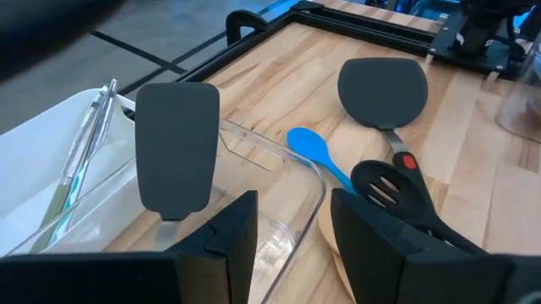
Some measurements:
(1) To narrow the gap between the black spatula at (x=177, y=106) and the blue spoon at (x=307, y=143) by nudging only the blue spoon at (x=307, y=143), which side of the blue spoon at (x=307, y=143) do you touch, right or left, in the camera's view?
(a) left
(b) right
Solution: b
(2) In pixel coordinates, is x of the blue spoon at (x=307, y=143) minus x of the black spatula at (x=177, y=106) negative or positive?
(a) negative
(b) positive
Solution: b
